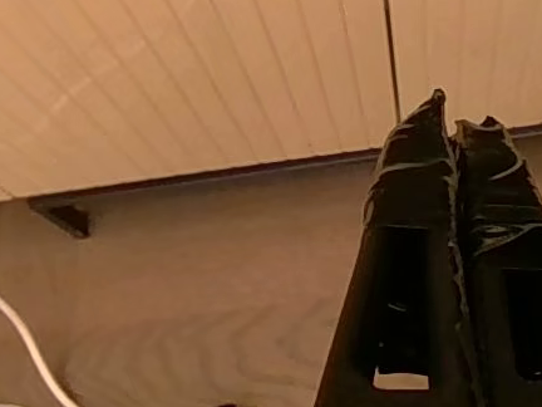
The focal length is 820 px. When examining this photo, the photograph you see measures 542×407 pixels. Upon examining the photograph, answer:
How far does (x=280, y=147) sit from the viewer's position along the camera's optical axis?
579mm

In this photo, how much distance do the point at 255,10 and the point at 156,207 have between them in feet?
1.427

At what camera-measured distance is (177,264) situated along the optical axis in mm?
809

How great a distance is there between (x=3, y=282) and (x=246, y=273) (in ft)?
0.805

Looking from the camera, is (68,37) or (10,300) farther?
(10,300)

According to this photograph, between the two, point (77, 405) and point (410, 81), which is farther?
point (77, 405)

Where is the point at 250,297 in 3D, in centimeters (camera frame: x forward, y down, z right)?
(78.6, 8.8, -1.7)

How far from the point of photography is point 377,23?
1.418 feet

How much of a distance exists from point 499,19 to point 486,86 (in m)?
0.075

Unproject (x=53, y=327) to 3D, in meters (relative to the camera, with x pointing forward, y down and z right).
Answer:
(0.818, 0.118, -0.206)

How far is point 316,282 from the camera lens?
0.776m

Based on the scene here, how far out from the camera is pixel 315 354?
2.475ft

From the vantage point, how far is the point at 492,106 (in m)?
0.528

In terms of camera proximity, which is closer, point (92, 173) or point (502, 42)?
point (502, 42)

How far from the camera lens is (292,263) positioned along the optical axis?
78.6 cm

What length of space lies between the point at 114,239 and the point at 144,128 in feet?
1.006

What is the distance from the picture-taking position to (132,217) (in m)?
0.829

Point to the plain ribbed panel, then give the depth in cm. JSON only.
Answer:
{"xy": [129, 15], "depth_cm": 41.8}
